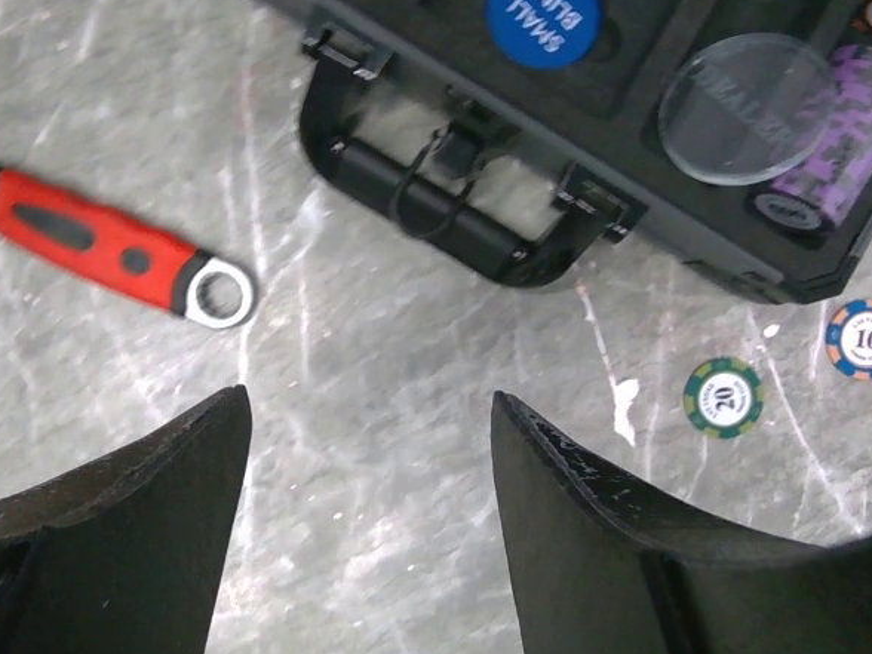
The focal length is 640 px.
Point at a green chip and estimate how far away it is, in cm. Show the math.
Location: (724, 398)
Opposite edges: (704, 432), (743, 363)
Size in pixels = sqrt((743 - 704)**2 + (432 - 363)**2) = 79 px
Actual size ~ 4.0 cm
Depth = focal length * actual size / size in pixels = 640 * 4.0 / 79 = 32.4 cm
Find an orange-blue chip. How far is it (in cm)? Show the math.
Location: (866, 338)
Opposite edges: (865, 300), (865, 378)
Size in pixels = 378 - 300 = 78 px
Actual size ~ 3.9 cm
Depth = focal length * actual size / size in pixels = 640 * 3.9 / 78 = 32.0 cm
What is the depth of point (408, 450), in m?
0.313
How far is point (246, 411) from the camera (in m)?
0.150
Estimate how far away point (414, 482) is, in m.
0.314
